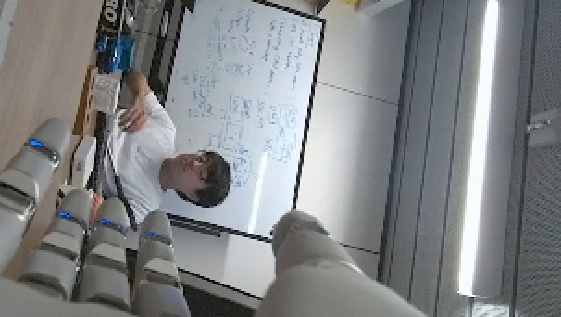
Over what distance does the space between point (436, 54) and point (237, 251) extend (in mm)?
1486

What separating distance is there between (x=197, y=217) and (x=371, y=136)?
1.199 meters

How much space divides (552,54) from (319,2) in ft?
3.910

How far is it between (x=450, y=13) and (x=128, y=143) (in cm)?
188.9

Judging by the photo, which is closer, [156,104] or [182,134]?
[156,104]

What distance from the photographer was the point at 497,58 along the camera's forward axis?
2.020 m

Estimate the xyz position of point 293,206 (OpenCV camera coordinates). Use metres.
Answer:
(0.048, 0.236, 2.166)

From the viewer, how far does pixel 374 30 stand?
280.5 centimetres

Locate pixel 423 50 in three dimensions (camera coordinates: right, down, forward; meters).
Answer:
(0.773, -0.552, 2.709)

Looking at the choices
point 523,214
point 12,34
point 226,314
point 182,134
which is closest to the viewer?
point 12,34

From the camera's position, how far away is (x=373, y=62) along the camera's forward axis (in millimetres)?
2757

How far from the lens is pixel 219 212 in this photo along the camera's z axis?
202.4cm

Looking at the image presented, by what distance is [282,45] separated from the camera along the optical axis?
230.7cm

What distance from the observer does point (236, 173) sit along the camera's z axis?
2.094 meters

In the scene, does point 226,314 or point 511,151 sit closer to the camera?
point 226,314

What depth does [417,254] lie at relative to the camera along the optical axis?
226.9 cm

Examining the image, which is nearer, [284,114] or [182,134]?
[182,134]

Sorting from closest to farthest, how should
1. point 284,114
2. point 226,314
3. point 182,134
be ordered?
1. point 226,314
2. point 182,134
3. point 284,114

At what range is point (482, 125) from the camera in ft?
6.404

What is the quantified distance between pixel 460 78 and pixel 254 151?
1.068m

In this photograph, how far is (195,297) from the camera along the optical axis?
74.9 cm

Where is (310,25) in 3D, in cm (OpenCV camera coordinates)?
(12.5, -64.7, 238.2)

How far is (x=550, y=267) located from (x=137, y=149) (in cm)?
155.1
